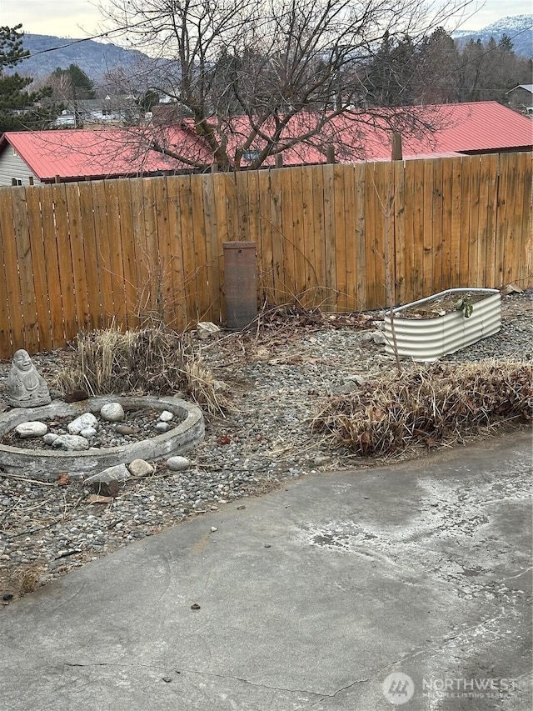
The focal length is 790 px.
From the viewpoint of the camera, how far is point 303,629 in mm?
3273

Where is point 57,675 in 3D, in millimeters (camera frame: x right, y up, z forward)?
(-796, -1220, 3002)

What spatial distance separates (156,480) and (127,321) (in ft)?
11.5

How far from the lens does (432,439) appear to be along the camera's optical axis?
5.46 meters

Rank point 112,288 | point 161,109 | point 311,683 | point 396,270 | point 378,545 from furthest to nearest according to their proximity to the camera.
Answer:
point 161,109
point 396,270
point 112,288
point 378,545
point 311,683

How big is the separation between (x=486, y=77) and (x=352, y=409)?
137 feet

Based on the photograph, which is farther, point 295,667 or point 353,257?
point 353,257

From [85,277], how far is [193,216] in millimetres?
1330

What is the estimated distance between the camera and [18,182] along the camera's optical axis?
28.1m

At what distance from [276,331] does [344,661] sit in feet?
18.1

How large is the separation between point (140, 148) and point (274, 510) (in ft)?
32.6

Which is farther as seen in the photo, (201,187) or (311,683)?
(201,187)

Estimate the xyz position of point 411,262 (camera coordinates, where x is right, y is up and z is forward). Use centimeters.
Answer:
(177, 112, 956)

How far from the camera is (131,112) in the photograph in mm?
13469

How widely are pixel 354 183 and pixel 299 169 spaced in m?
0.73

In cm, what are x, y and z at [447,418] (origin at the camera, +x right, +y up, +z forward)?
(128, -45, 558)

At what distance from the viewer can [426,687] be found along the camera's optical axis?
2863 millimetres

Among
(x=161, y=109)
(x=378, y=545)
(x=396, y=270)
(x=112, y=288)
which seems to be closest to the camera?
(x=378, y=545)

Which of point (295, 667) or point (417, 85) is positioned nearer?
point (295, 667)

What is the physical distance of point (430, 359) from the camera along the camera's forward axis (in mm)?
7262

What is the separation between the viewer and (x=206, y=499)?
4.69 meters

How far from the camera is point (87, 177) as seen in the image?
18.3m

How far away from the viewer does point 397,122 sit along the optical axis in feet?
44.3
